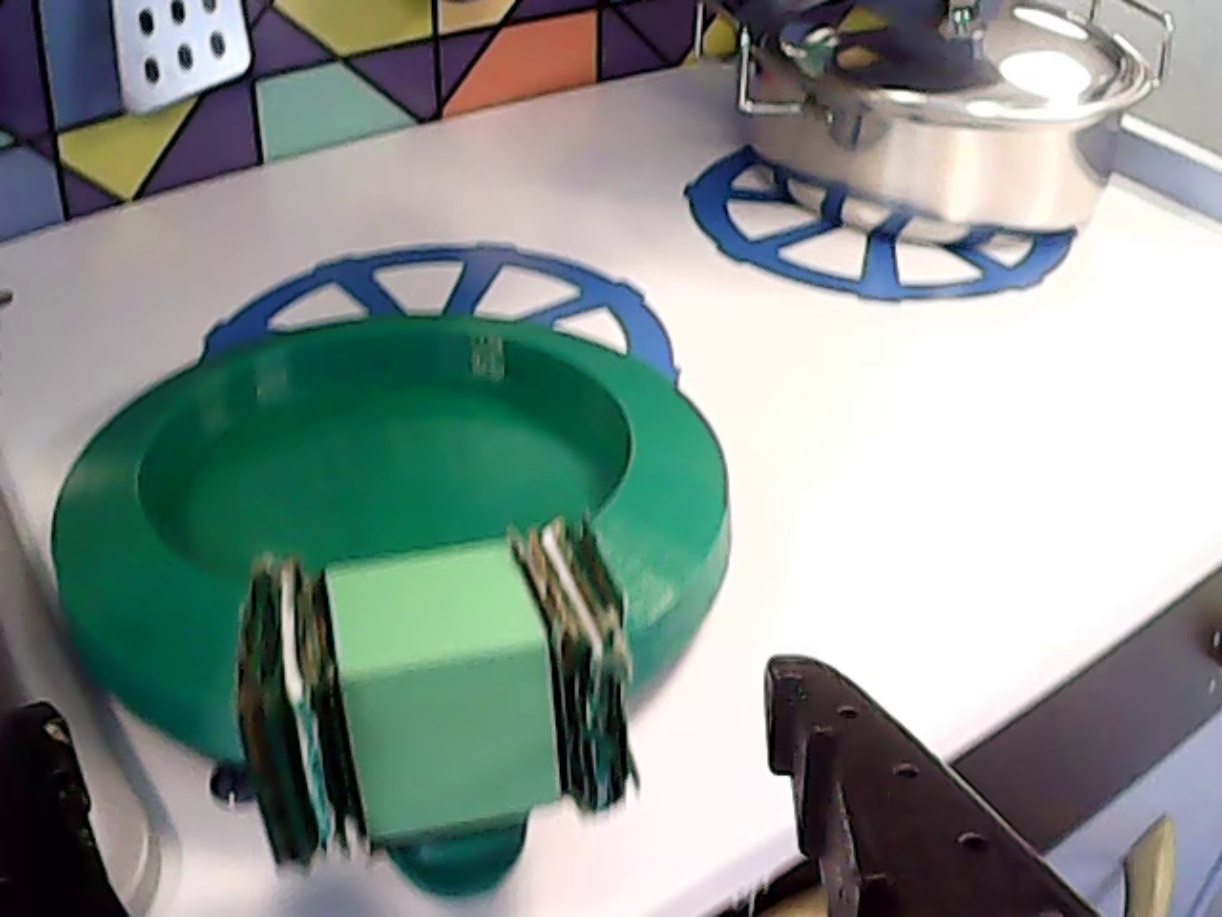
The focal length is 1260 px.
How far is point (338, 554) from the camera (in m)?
0.201
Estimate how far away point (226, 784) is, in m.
0.171
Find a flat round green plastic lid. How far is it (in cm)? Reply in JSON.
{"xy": [365, 480], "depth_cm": 21.9}
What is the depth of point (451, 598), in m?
0.133
